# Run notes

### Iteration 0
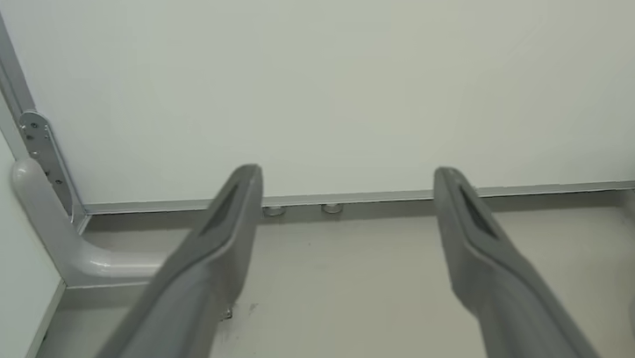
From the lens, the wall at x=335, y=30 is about 50.4 centimeters away.
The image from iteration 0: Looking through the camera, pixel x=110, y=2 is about 46.0 centimeters away.

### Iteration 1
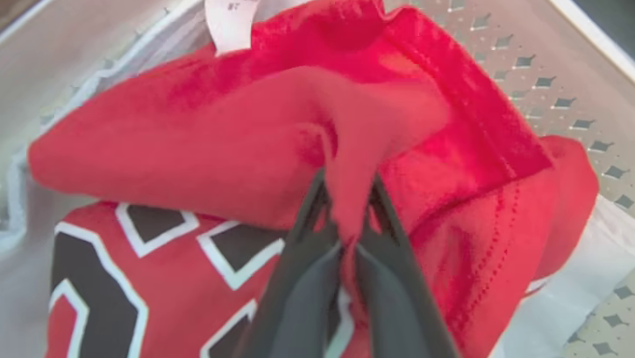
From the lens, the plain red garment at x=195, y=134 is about 12.3 centimeters away.
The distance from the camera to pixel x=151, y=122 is 12.8 centimeters.
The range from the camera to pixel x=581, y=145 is 17.7 centimeters.
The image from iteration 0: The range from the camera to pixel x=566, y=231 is 72.5 centimeters.
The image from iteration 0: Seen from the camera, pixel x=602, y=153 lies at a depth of 67.1 centimeters.
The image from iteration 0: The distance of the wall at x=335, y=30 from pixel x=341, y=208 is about 34.4 centimeters.
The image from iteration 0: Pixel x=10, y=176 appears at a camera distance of 43.4 centimeters.
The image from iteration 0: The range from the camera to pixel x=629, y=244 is 70.0 centimeters.
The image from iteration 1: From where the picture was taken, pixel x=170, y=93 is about 13.4 centimeters away.
